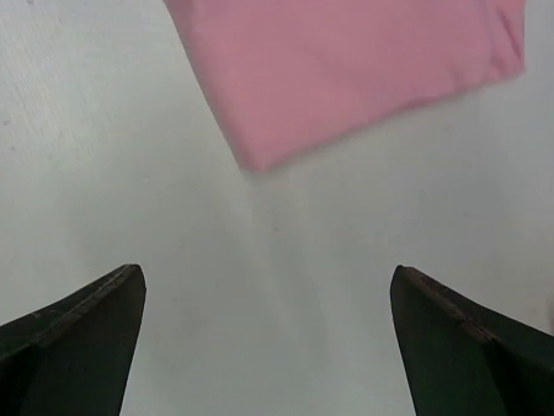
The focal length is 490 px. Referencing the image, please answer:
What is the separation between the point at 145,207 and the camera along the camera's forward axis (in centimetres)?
33.1

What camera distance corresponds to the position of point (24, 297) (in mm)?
333

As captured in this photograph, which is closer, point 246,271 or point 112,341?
point 112,341

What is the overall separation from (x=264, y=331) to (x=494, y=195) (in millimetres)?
200

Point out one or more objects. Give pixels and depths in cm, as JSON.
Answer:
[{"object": "pink t-shirt", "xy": [331, 25], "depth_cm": 32.0}]

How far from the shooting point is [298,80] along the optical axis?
32.5 cm

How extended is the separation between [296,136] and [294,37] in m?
0.065

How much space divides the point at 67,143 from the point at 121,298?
22.3 centimetres

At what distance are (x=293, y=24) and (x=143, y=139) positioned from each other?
0.125 metres

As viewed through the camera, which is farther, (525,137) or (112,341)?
(525,137)

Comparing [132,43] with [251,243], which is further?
[251,243]

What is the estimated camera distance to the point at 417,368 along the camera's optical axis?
122mm

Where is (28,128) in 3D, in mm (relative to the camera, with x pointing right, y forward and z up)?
(-161, 309, 51)

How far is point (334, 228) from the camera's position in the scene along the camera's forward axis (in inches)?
13.90

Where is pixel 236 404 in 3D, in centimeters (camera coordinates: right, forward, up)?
(-3.1, 37.4, -15.2)

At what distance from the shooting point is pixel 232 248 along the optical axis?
0.346 meters

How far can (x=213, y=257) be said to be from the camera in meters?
0.346

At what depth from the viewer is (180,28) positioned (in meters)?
0.308
